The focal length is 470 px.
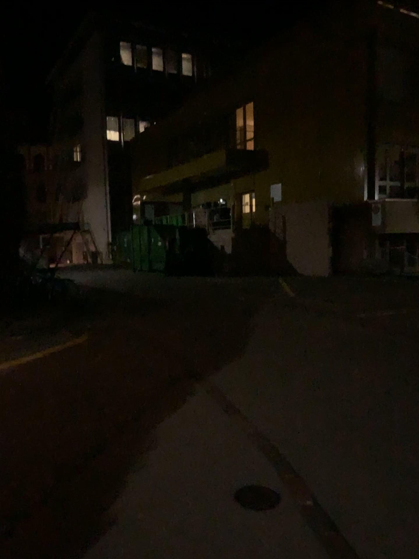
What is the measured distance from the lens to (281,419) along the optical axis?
12.7 feet

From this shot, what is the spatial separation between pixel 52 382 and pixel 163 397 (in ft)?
4.33

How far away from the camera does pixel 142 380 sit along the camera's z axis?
4.96 metres

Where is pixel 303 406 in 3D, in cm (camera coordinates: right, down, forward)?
(85, 119, 417)

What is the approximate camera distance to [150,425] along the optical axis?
12.2 feet

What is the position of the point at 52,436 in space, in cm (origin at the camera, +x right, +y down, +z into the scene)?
(-117, 123, 350)

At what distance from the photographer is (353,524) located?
245 centimetres

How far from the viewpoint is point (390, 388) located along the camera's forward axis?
459cm

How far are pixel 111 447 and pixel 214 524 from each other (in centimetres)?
114

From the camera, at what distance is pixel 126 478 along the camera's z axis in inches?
114

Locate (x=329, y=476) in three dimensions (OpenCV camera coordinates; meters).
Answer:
(0.76, 1.28, 2.94)

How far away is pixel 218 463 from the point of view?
10.2ft

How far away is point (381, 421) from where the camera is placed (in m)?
3.82

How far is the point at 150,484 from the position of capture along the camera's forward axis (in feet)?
9.27
